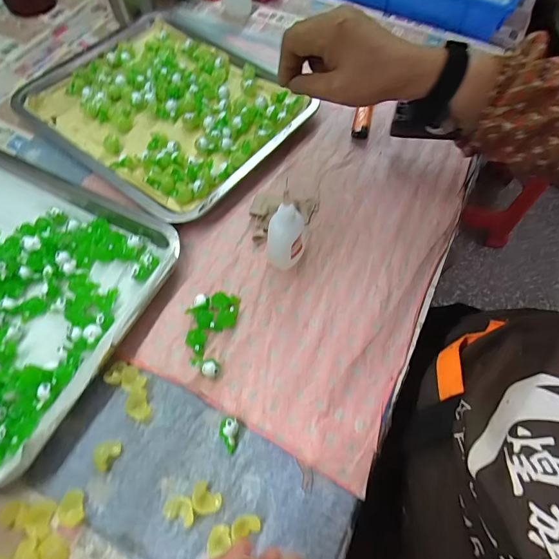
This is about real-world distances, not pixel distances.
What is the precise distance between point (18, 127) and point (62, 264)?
22.1 centimetres

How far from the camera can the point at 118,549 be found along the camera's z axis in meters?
0.27

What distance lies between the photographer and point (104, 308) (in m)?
0.34

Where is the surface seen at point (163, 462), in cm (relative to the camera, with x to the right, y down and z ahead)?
(-9.2, 14.5, 29.0)

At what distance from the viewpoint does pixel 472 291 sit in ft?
3.75

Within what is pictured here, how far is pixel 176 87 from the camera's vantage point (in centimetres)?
46.7

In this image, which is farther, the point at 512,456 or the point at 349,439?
the point at 349,439

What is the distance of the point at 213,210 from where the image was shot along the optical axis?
39.1cm

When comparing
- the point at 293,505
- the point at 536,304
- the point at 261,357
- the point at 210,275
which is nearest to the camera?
the point at 293,505

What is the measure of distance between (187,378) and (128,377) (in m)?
0.05

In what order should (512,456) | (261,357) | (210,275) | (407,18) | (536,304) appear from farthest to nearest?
(536,304), (407,18), (210,275), (261,357), (512,456)

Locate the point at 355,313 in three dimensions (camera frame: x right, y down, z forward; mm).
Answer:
(73, 33, 352)

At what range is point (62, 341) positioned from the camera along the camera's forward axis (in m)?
0.32

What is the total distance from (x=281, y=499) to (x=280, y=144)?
353mm

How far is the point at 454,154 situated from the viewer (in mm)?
434

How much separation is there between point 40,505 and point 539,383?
366mm

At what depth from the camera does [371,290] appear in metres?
0.36

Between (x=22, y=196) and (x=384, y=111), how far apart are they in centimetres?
42.2

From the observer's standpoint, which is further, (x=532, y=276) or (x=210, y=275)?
(x=532, y=276)

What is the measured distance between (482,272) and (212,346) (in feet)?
3.59

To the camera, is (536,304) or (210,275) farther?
(536,304)

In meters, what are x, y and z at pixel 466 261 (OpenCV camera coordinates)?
(0.598, -0.057, 1.169)

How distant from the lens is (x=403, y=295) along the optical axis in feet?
1.19
